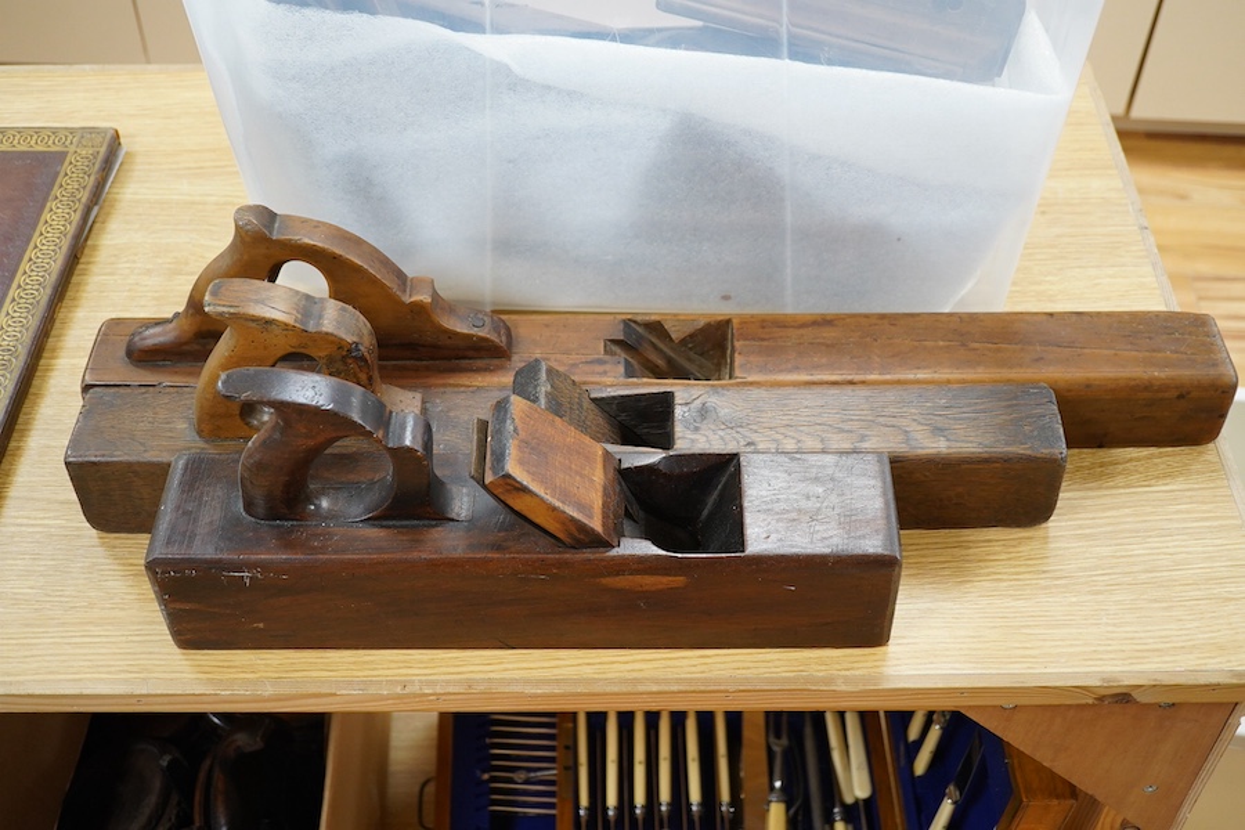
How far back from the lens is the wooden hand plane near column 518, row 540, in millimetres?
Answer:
1073 mm, roughly.
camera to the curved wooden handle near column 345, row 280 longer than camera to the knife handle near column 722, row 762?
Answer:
nope
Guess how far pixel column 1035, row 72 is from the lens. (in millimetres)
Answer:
Approximately 1164 mm.
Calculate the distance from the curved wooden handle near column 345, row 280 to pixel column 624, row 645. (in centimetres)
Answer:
About 26.9 cm, straight-line.
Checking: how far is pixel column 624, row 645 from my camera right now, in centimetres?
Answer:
Depth: 112.4 cm.
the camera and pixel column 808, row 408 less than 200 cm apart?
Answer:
yep
